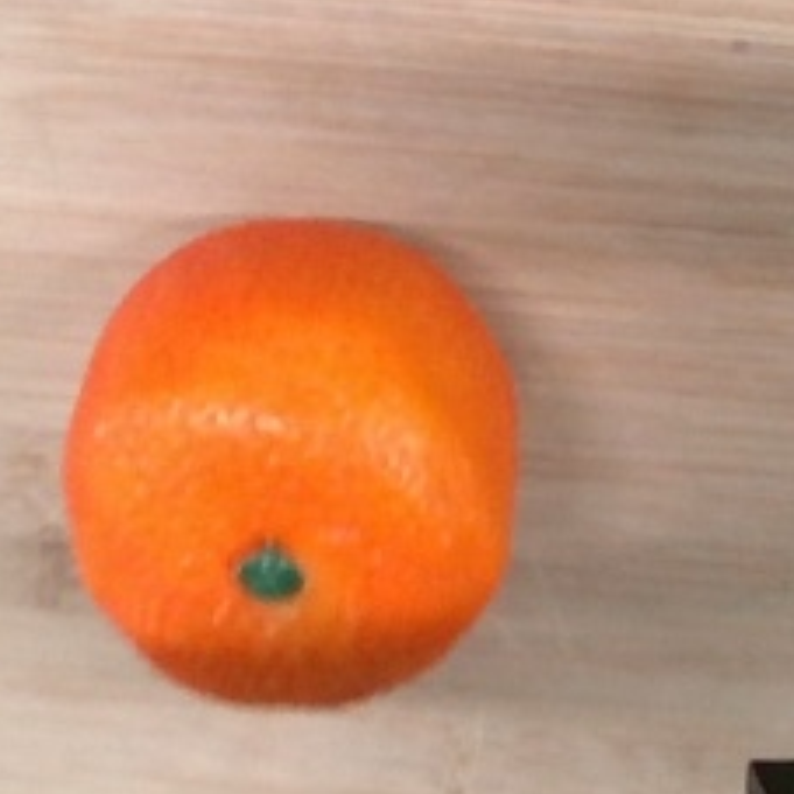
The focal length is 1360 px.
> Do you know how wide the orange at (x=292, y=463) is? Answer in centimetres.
6.3 cm
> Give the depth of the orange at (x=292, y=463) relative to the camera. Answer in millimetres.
177 mm
